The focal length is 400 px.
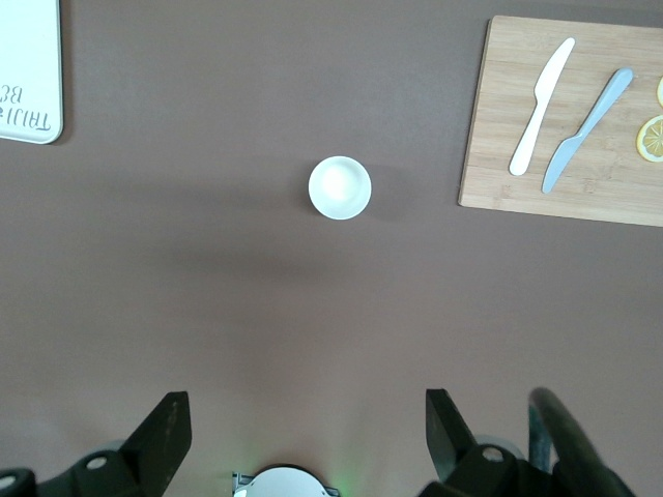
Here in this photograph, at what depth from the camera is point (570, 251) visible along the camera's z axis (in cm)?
56.9

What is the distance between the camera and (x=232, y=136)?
553 millimetres

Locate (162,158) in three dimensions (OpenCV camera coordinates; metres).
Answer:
(-0.243, -0.129, 0.566)

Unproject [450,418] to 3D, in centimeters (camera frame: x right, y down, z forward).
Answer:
(3.6, 5.2, 12.3)

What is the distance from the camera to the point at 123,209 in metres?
0.587

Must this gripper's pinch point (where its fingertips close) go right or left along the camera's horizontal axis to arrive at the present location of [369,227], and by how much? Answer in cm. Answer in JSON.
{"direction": "right", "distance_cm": 6.2}

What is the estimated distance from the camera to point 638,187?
53.4 centimetres

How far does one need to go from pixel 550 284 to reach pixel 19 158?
795mm

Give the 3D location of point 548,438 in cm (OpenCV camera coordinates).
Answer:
(5.9, 5.2, 10.9)

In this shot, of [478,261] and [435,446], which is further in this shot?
[478,261]

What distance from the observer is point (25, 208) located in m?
0.594

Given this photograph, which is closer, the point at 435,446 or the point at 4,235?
the point at 435,446

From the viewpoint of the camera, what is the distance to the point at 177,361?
25.47 inches

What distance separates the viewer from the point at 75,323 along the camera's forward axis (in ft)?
2.096

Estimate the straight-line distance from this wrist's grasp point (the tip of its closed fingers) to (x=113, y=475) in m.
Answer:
0.079

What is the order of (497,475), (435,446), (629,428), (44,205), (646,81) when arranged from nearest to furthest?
(497,475), (435,446), (646,81), (44,205), (629,428)

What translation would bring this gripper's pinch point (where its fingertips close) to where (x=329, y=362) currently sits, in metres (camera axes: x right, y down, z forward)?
(0.005, 0.119, 0.470)

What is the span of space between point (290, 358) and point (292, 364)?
0.037ft

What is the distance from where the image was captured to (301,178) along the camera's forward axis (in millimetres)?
563

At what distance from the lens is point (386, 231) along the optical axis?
57.7 centimetres

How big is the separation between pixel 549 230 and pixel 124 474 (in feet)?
1.941

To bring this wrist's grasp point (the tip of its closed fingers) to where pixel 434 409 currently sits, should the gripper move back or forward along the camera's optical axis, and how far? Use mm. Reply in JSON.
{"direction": "back", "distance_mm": 31}

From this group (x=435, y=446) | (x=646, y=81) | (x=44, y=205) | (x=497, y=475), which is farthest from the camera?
(x=44, y=205)

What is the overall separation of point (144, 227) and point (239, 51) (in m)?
0.285

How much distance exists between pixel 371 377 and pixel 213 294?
10.98 inches

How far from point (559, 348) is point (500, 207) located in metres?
0.247

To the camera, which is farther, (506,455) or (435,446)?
(435,446)
